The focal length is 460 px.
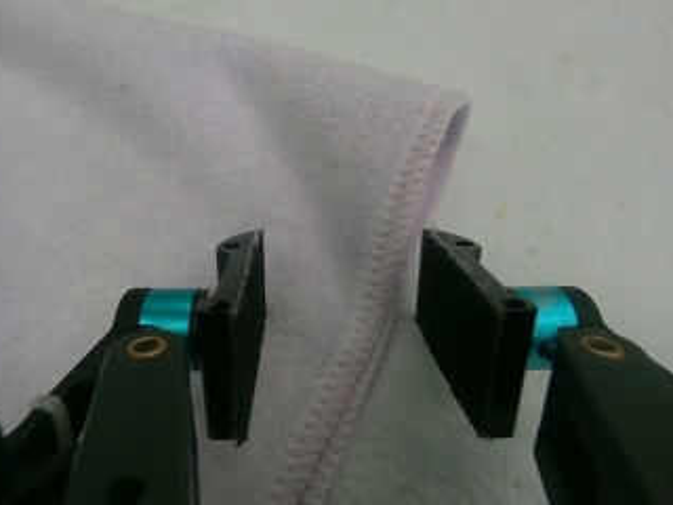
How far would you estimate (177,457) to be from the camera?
0.156 ft

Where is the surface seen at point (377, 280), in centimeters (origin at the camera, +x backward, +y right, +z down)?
(-9.7, 0.8, 0.6)

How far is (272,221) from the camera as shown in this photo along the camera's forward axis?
11.0 cm

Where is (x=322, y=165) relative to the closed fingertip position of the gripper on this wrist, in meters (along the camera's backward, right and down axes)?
(-0.006, -0.002, -0.031)

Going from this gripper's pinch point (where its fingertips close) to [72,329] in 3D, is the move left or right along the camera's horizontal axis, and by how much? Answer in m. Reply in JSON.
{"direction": "left", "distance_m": 0.059}

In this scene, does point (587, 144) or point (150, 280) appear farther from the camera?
point (587, 144)

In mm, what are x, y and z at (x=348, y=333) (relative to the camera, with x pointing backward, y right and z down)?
(-95, 2, 17)

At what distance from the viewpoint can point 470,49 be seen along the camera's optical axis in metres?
0.16

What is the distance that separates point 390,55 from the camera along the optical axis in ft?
0.51

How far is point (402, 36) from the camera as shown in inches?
6.29

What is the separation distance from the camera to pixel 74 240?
10.6cm

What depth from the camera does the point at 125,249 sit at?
0.349 ft

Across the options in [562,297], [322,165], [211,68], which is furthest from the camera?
[211,68]

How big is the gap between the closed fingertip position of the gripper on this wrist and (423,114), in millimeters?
50

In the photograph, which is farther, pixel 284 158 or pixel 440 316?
pixel 284 158

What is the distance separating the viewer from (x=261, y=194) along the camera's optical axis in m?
0.12

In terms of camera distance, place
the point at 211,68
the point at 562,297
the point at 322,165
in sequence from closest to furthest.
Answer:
the point at 562,297 → the point at 322,165 → the point at 211,68

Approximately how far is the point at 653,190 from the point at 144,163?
13.9 centimetres

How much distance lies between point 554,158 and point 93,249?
0.12 meters

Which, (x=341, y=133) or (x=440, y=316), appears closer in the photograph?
(x=440, y=316)

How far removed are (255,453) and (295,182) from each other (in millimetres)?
65

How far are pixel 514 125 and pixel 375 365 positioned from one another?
86 millimetres

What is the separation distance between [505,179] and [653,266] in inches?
1.58

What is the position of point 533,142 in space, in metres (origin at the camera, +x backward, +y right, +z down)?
(-0.137, 0.056, -0.032)

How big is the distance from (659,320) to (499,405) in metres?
0.06

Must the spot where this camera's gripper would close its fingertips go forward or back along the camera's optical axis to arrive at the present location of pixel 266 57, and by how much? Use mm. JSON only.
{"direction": "forward", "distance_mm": 28}

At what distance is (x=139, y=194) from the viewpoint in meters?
0.12
